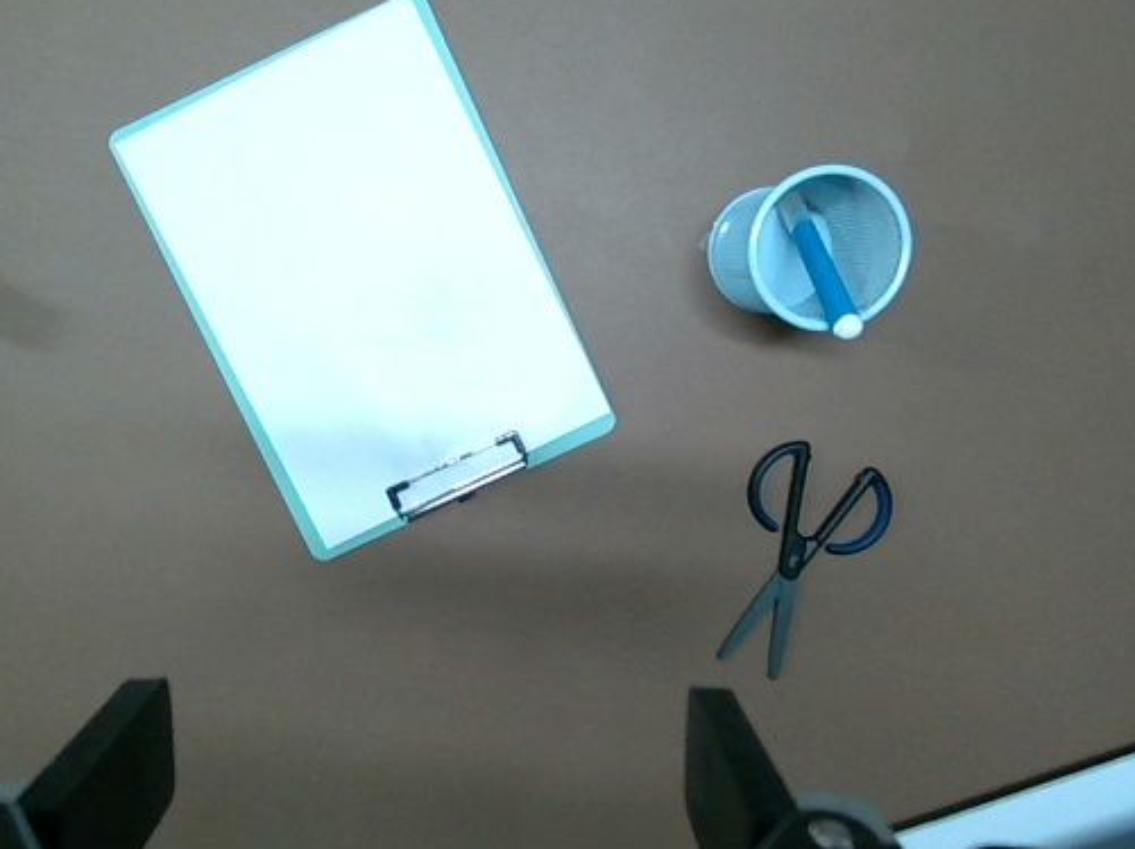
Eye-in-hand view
After spinning the image a full circle, would the scissors lie right or left of centre?
Right
Would the clipboard near (325, 193) appear on the left or right if this photo were shown mirrored?
Right
